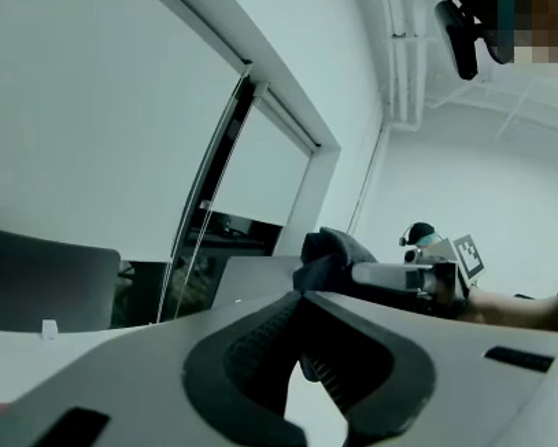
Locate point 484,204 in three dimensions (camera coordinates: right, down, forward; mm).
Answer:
(2245, -122, 1664)

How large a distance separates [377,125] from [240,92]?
5.909 ft

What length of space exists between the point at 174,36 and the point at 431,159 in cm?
262.3

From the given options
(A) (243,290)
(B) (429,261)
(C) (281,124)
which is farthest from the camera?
(C) (281,124)

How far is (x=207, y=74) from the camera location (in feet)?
1.911

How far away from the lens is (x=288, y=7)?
0.528 m

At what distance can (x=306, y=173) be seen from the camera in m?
1.398

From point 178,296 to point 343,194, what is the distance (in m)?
1.338

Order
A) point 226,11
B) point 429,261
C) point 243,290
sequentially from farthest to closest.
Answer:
point 243,290, point 226,11, point 429,261

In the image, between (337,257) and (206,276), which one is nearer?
(337,257)

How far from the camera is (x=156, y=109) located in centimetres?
51.4

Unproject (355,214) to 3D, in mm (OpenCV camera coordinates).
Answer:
(839, -86, 2179)

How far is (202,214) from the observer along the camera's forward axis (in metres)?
0.878

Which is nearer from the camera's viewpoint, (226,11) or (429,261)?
(429,261)

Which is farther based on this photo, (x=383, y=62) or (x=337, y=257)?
(x=383, y=62)

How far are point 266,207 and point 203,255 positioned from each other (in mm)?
429

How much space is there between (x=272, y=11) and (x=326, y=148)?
94.8cm

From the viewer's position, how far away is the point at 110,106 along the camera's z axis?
413 mm

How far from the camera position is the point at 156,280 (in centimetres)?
79.4

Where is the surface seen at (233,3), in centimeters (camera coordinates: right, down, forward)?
(-15.0, -62.9, 40.1)

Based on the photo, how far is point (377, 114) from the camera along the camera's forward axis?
6.105ft

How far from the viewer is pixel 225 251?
3.853 feet

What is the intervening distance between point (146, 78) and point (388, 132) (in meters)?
2.522
